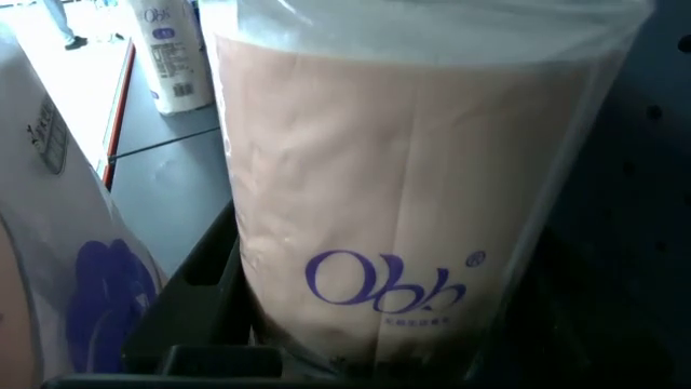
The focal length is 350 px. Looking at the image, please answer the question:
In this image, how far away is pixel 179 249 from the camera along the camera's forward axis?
294 millimetres

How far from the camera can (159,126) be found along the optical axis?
469 millimetres

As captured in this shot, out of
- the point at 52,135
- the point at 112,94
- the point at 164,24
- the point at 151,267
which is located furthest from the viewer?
the point at 112,94

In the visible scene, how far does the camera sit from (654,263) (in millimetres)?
141

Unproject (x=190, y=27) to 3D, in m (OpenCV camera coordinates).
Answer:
(-0.197, -0.213, 0.451)

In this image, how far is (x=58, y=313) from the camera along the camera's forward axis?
115 millimetres

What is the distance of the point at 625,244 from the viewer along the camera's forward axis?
0.150 meters

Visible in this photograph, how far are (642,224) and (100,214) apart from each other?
22.9 cm

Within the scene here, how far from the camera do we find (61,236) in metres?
0.129

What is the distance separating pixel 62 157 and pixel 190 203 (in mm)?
199

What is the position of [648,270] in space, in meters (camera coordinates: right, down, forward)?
(0.125, 0.032, 0.144)

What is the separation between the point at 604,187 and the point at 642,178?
1.7 cm

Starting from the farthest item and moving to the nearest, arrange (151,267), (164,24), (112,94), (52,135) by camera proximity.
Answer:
(112,94)
(164,24)
(151,267)
(52,135)

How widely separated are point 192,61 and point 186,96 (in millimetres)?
49

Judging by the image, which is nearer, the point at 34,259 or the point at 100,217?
the point at 34,259

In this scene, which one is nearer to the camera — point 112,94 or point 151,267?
point 151,267

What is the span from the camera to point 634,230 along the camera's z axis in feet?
0.475

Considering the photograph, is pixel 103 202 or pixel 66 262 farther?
pixel 103 202

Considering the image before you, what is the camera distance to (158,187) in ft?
1.198

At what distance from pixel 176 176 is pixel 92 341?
277 millimetres

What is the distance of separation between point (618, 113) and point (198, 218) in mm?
307

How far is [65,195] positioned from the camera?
5.46 inches

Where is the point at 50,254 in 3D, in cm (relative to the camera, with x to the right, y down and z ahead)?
(-10.1, 2.1, 12.0)
